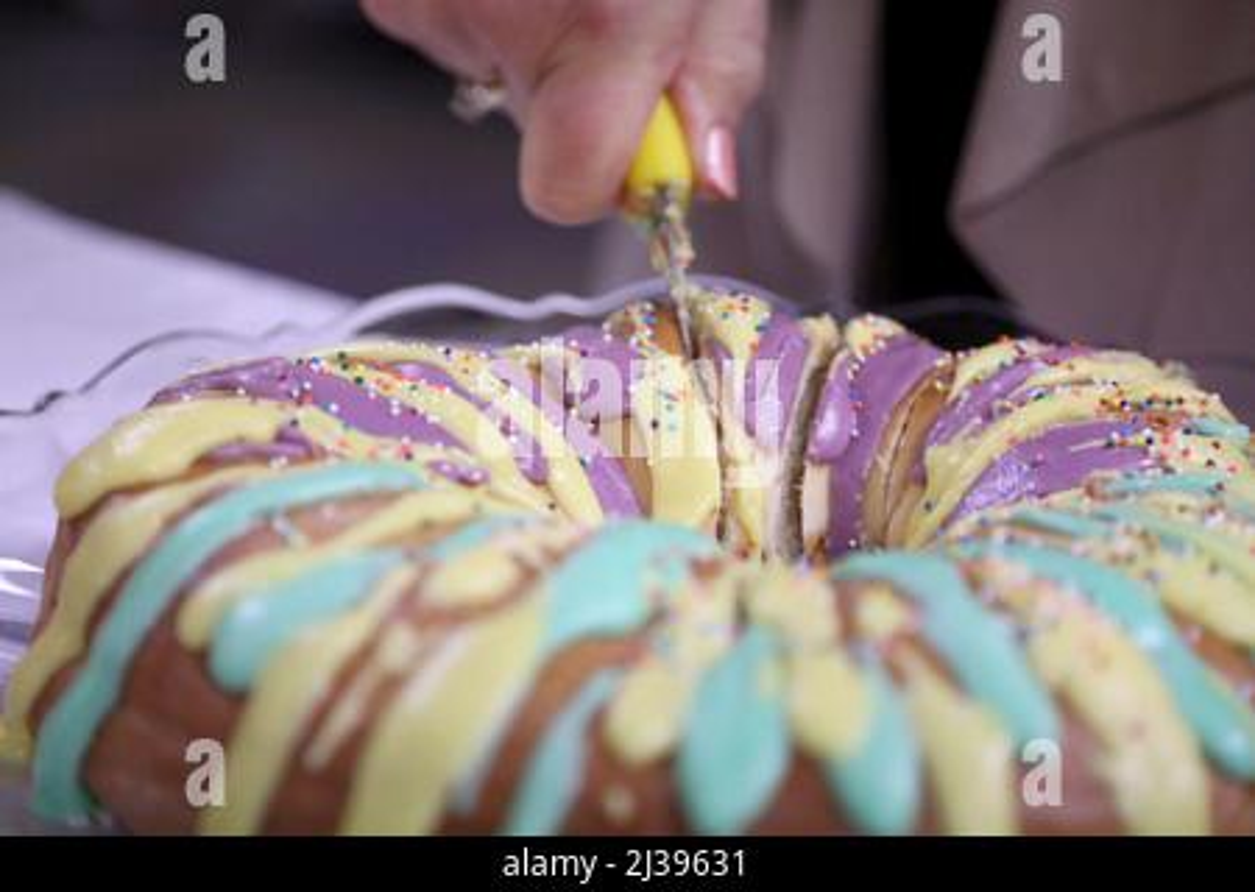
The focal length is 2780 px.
Work out how far the yellow knife handle is from the camera's viewpoint.
Answer:
approximately 28.7 in
